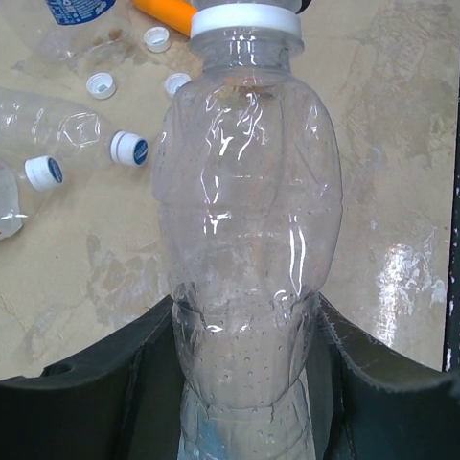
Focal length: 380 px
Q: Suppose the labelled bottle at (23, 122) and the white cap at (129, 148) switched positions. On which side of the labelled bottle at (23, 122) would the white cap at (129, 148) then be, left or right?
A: left
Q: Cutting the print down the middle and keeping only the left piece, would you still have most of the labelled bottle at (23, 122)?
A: yes
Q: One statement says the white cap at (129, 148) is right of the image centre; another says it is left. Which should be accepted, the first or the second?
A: the second
